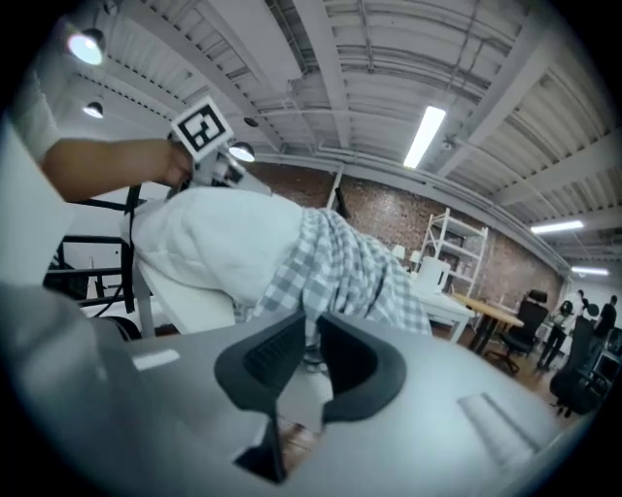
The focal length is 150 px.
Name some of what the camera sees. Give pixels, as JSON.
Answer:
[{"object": "pillow", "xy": [213, 243]}]

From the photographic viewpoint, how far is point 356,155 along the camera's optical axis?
2.510 m

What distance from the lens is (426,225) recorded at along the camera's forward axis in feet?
8.280

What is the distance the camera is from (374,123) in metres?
1.954

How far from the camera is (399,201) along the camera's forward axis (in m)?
2.704

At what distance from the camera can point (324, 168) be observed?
3182 mm

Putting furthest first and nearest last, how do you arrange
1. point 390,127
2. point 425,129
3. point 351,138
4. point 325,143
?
point 325,143 → point 351,138 → point 390,127 → point 425,129

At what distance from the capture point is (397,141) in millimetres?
2120

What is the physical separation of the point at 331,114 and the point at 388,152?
1352 millimetres

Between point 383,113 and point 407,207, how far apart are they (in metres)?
1.807

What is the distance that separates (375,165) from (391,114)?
1051 millimetres

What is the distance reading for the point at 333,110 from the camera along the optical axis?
1670 mm

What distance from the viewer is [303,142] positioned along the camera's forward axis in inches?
126.33

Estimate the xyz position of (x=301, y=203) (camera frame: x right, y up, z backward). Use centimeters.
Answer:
(-28.8, 88.9, -335.9)

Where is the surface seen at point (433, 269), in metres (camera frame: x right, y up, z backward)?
(0.749, -0.177, -0.759)

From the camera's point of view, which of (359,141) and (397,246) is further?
(359,141)

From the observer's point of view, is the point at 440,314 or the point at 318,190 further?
the point at 318,190

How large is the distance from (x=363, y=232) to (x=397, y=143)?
1839 mm
